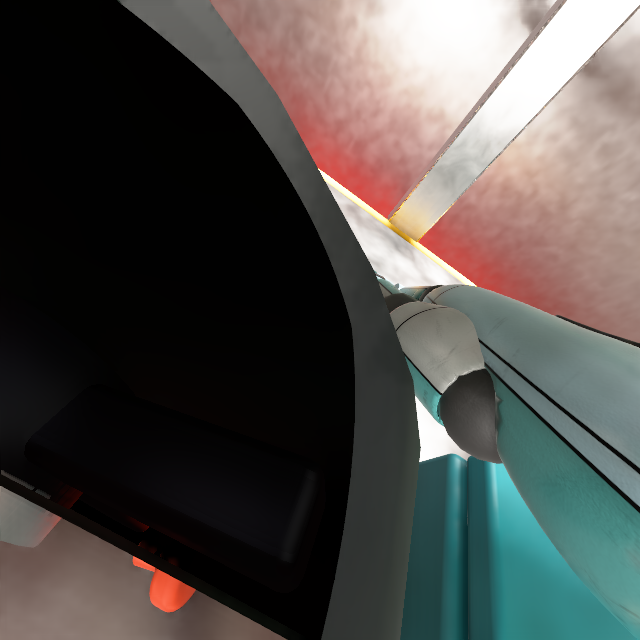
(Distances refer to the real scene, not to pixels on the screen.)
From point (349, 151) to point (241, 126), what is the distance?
176.6 centimetres

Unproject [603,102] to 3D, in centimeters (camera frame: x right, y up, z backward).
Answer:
(109.4, 84.0, -113.0)

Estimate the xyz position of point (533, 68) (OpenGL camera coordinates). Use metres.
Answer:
(0.304, 0.358, -0.417)

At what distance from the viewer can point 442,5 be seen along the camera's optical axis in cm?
111.4

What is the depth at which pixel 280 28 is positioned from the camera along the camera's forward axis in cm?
132.2

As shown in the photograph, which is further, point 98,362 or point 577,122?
point 577,122

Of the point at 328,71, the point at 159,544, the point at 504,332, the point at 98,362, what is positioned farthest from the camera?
the point at 328,71

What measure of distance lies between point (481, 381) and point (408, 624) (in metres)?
0.212

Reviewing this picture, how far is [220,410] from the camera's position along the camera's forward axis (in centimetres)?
5.6

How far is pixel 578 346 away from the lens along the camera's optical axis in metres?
0.065

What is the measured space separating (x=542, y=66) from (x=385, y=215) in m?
1.307

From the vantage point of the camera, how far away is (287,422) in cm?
5.0

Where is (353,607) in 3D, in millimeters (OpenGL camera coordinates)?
(2, -16, -16)

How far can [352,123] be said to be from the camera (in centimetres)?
146.0

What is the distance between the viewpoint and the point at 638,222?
4.342ft

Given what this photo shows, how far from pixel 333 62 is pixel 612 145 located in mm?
1231

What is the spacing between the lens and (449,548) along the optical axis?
0.647 ft

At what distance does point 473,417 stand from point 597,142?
1.750 meters

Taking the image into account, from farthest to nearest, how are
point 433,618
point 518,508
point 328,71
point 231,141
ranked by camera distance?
point 328,71 → point 518,508 → point 433,618 → point 231,141

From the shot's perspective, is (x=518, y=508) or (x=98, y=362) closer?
(x=98, y=362)

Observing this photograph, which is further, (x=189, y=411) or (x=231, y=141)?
(x=189, y=411)

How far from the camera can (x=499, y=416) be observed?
0.070 metres

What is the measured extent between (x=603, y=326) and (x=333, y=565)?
226.9 centimetres
